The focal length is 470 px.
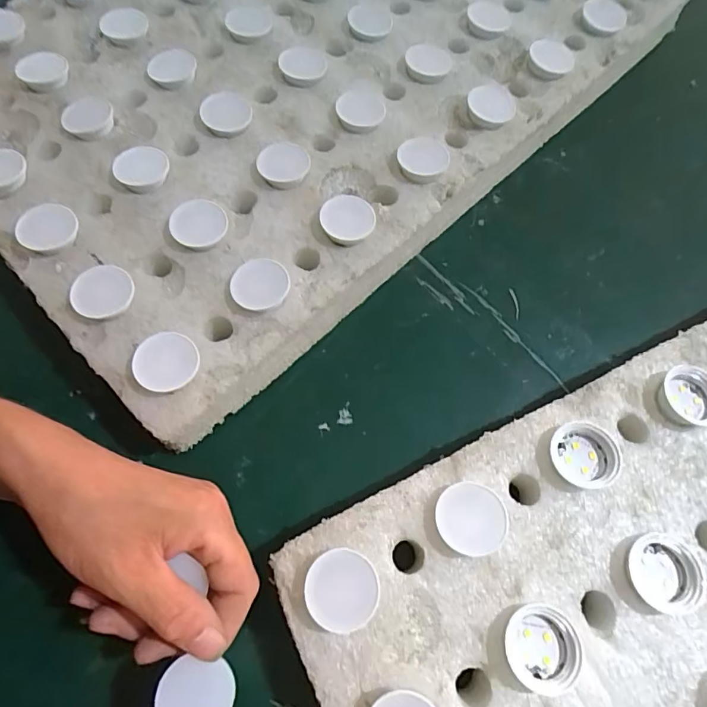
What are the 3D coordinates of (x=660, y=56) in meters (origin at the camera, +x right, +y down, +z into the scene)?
(0.281, -0.272, 0.432)

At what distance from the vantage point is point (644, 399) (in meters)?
0.266

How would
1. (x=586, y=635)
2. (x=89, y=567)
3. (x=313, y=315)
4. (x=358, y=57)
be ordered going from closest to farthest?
(x=89, y=567), (x=586, y=635), (x=313, y=315), (x=358, y=57)

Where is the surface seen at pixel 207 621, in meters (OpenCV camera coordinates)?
(-0.064, 0.117, 0.207)

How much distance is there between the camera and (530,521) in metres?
0.239

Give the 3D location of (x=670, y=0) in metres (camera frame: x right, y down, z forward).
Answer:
(0.274, -0.305, 0.409)

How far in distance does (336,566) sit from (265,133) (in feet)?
0.917

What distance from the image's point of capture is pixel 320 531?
0.240m

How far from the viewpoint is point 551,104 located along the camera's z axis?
35.4 centimetres

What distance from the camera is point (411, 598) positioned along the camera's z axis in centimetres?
22.6

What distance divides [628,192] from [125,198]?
14.31 inches

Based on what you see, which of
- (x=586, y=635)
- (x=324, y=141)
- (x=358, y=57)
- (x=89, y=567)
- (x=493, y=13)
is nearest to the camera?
(x=89, y=567)

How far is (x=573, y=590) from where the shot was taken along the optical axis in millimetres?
229

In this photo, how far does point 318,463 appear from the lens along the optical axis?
0.946 feet

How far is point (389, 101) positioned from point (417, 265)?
0.124 metres

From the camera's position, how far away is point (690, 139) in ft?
1.284

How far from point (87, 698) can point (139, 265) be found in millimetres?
235

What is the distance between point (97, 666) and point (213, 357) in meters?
0.169

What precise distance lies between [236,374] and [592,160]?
322 millimetres

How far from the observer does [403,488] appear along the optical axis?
0.247m

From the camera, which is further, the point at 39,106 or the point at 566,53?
the point at 566,53

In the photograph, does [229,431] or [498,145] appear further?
[498,145]

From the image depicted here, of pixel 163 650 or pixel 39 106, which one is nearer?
pixel 163 650
